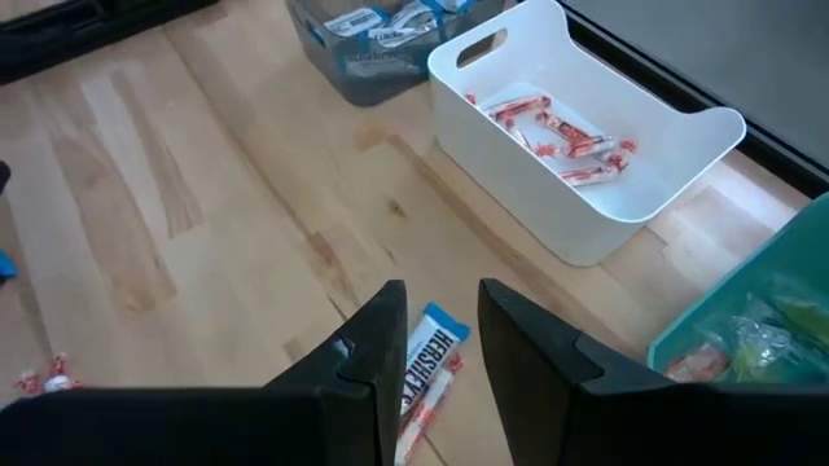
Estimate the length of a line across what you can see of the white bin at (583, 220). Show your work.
True size ≈ 20.4 cm
Edges: (478, 25), (667, 204)
Size in pixels = √((667 - 478)² + (204 - 25)²) = 260 px
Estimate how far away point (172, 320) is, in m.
0.298
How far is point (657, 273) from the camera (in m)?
0.311
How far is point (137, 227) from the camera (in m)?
0.338
